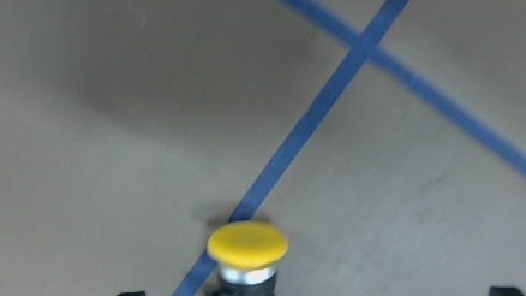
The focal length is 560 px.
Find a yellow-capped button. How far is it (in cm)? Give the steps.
Pixel: (251, 244)
Edge pixels: (208, 246), (287, 246)
Span in pixels = 287 - 208 = 79 px
True span ~ 3.9 cm
Depth = focal length * true span / span in pixels = 560 * 3.9 / 79 = 27.6 cm
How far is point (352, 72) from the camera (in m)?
0.27
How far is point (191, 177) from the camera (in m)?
0.27
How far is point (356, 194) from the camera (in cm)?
28.4
